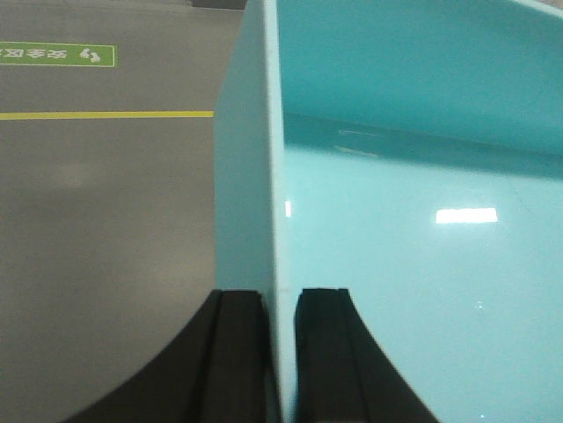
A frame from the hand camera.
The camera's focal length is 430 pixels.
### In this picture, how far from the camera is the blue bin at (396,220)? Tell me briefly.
Estimated at 237mm.

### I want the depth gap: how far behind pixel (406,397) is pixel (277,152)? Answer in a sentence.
My estimate is 39mm.

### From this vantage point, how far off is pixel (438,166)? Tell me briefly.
About 256mm.

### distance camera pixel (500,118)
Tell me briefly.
253mm, roughly.

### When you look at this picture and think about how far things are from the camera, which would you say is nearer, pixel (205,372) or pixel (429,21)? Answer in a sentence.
It looks like pixel (205,372) is nearer.

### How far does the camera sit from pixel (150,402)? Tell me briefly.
Depth: 70mm.

